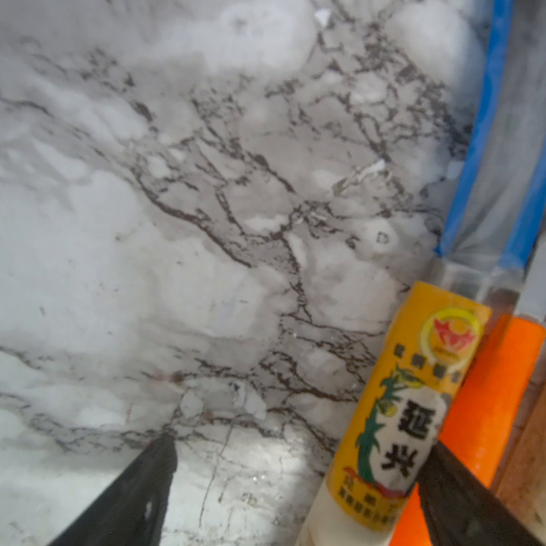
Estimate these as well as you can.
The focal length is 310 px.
Euclidean distance, fingertips → the outermost orange handle at (477, 429)? Roughly is fine.
2 inches.
